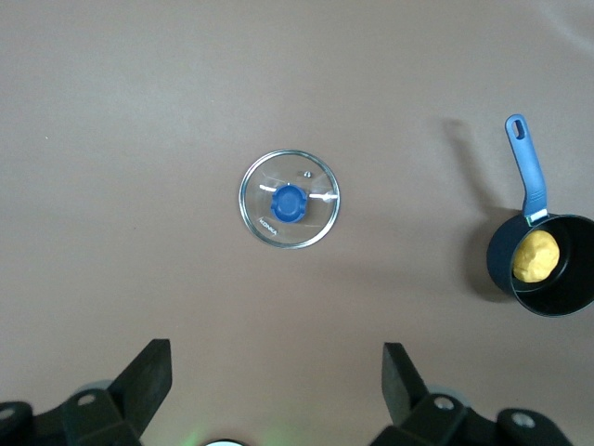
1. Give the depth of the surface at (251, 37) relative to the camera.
22.9 in
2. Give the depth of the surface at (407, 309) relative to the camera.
26.3 in
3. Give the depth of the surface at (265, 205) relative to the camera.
24.8 in
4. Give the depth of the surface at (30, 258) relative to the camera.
25.2 in
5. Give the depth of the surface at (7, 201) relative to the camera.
24.5 in
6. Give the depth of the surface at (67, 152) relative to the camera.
24.0 in
